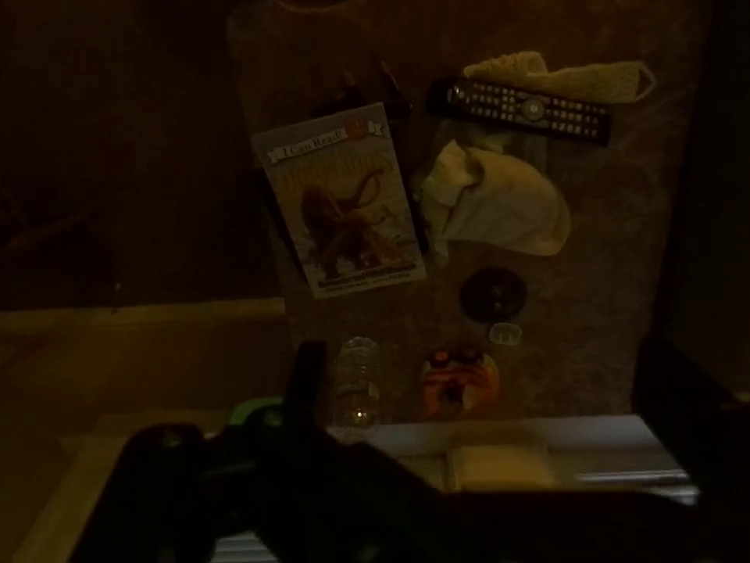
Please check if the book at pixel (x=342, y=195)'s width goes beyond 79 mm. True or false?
true
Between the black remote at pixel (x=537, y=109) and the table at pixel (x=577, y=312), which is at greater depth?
the table
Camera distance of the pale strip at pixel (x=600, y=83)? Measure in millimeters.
649 mm
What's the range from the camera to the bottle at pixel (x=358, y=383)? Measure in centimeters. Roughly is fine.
76 cm
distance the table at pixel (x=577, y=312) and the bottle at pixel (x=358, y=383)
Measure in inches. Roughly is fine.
13 in
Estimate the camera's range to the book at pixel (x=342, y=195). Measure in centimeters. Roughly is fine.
68 cm
